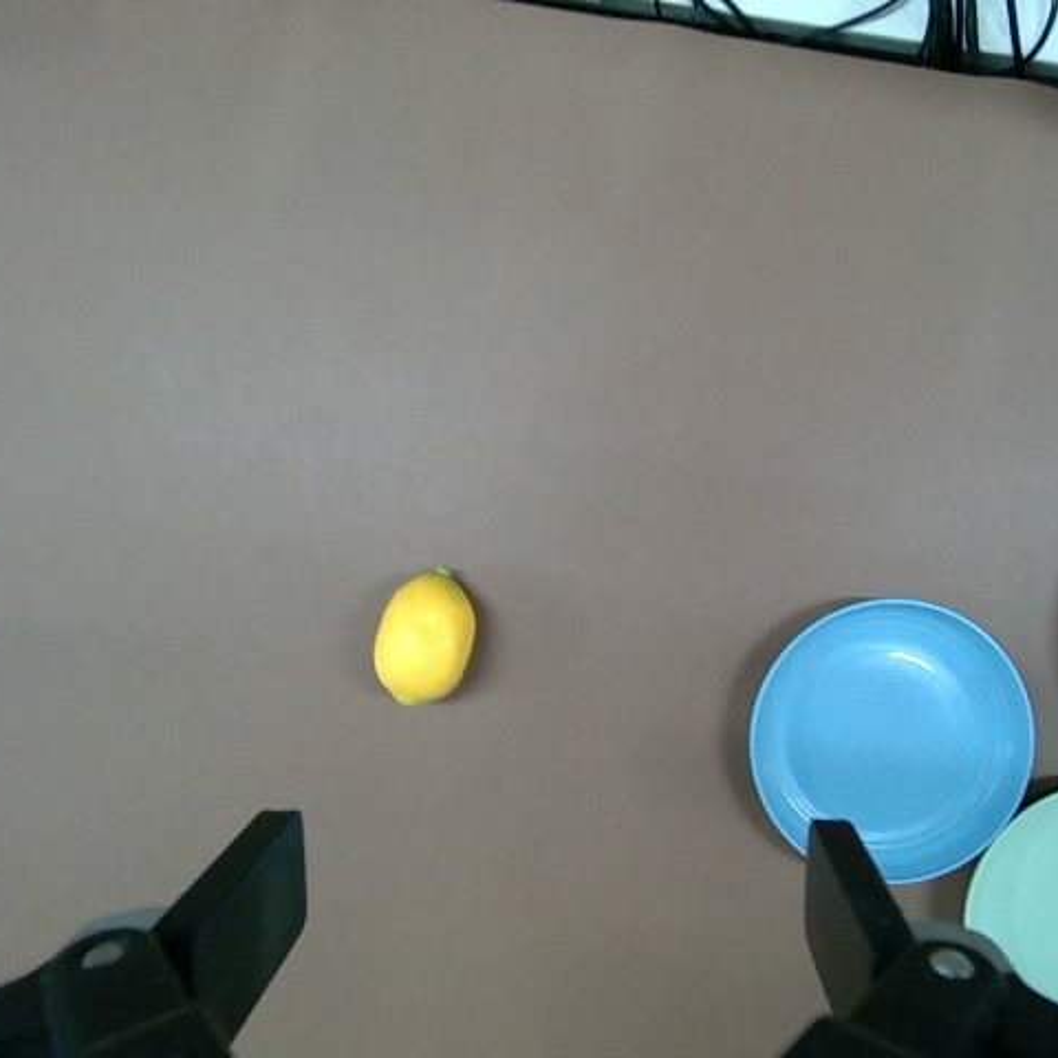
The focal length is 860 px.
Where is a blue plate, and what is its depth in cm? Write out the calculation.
Position in the image: (891, 721)
Edge pixels: (759, 692), (1027, 781)
Apparent span = sqrt((1027 - 759)^2 + (781 - 692)^2) = 282 px
Actual span ≈ 19.4 cm
Depth = focal length * actual span / apparent span = 860 * 19.4 / 282 = 59.2 cm
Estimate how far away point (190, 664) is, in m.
0.607
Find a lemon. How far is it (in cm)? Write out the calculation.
Position in the image: (424, 638)
Edge pixels: (425, 574), (425, 702)
Apparent span = 702 - 574 = 128 px
Actual span ≈ 8.6 cm
Depth = focal length * actual span / apparent span = 860 * 8.6 / 128 = 57.8 cm
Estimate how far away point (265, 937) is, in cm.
13.4
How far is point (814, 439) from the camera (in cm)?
61.0
